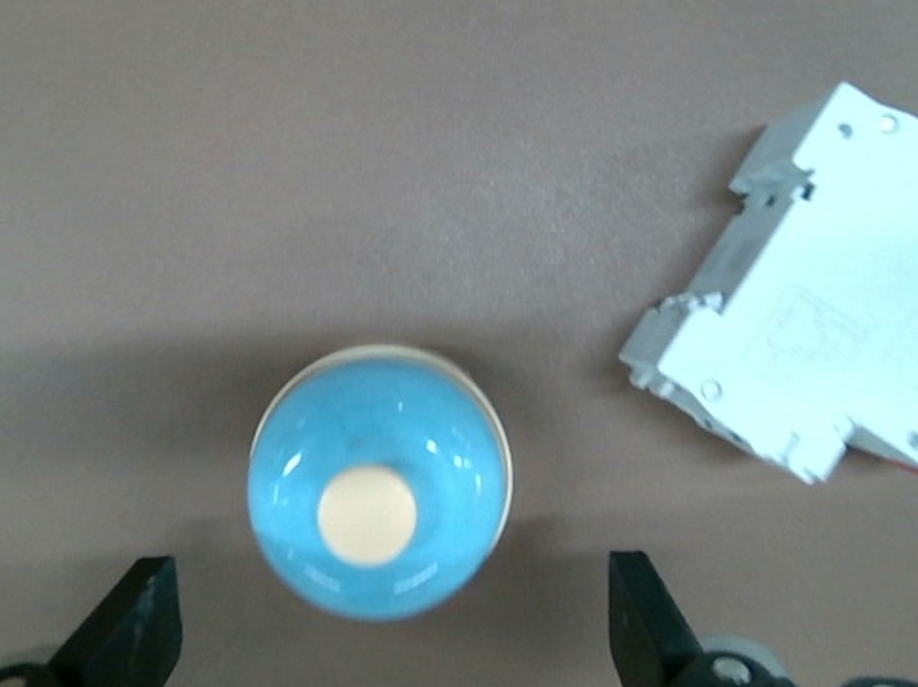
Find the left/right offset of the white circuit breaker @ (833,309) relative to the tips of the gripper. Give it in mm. right: 93
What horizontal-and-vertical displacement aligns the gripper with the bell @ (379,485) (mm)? left: 2 / up: 25
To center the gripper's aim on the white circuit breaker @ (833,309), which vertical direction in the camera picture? up
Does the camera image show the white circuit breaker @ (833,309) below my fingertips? no
